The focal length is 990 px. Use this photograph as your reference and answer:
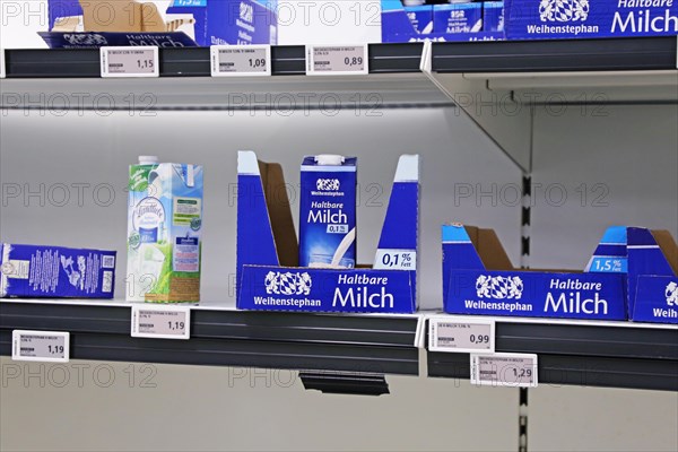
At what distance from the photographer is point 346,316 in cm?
163

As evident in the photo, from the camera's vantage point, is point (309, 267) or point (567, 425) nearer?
point (309, 267)

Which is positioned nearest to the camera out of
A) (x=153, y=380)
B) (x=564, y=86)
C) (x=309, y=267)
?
(x=309, y=267)

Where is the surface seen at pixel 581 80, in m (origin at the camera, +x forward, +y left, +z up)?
(2.08, -0.51, 0.30)

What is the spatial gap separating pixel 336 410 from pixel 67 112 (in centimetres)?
105

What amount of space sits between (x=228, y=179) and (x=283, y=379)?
0.52 meters

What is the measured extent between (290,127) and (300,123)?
25 mm

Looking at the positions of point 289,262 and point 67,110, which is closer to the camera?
point 289,262

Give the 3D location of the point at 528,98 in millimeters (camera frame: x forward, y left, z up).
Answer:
(2258, -432, 290)

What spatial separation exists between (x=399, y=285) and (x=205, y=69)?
0.50 metres

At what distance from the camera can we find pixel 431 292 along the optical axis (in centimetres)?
235

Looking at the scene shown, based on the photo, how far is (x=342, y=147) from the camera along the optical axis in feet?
7.95

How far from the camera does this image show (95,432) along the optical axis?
2.60m

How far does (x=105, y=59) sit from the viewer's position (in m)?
1.74

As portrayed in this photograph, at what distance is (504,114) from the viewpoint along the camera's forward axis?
2.11m

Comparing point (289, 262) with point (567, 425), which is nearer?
point (289, 262)

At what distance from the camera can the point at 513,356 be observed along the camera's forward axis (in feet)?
5.15

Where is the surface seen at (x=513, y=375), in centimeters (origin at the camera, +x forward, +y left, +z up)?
(158, -28, -24)

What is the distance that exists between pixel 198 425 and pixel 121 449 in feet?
0.73

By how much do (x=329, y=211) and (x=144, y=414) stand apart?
109 centimetres

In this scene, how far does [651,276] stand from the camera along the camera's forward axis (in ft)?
5.08

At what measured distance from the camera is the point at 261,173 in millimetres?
1771

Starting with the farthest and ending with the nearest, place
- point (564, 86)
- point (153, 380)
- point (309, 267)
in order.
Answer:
point (153, 380), point (564, 86), point (309, 267)
